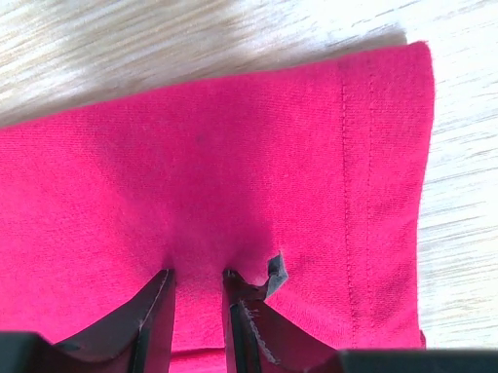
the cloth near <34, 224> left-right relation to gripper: left
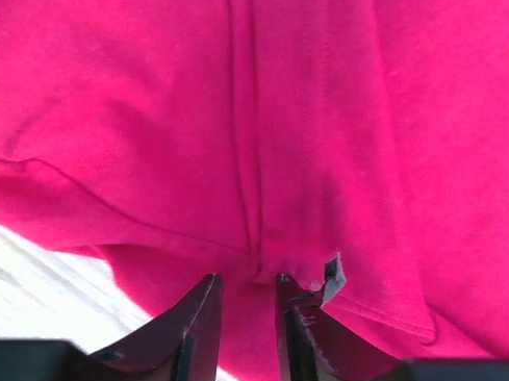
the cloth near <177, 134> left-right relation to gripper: left
